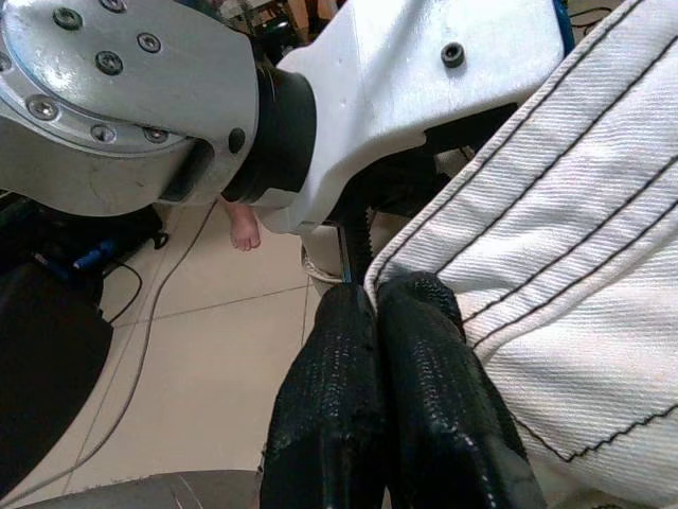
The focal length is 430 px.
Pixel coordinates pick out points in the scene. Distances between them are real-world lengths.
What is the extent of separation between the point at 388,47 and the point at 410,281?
58 millimetres

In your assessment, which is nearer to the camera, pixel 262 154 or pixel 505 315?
pixel 505 315

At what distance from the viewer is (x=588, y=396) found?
0.076 m

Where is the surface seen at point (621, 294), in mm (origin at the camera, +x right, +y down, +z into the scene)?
(53, 8, 80)

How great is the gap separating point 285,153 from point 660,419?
10.3 centimetres

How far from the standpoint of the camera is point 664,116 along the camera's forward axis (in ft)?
0.249

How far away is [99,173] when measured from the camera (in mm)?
102

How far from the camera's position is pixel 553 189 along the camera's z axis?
85 mm

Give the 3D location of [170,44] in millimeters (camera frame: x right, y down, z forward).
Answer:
(-41, -50, 103)

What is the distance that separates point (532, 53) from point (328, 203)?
0.223 feet

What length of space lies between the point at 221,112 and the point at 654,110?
96 millimetres

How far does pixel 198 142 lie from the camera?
114 millimetres

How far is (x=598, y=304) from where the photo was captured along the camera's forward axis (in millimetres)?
82

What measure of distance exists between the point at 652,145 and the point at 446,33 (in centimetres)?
4.7

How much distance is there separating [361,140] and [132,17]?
2.36 inches

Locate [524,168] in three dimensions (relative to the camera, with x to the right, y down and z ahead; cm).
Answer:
(3.8, -1.7, 8.7)

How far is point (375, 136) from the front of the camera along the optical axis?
117mm

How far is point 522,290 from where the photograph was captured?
0.290ft

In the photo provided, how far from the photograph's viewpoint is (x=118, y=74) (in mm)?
103

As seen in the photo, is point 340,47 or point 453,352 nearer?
point 453,352
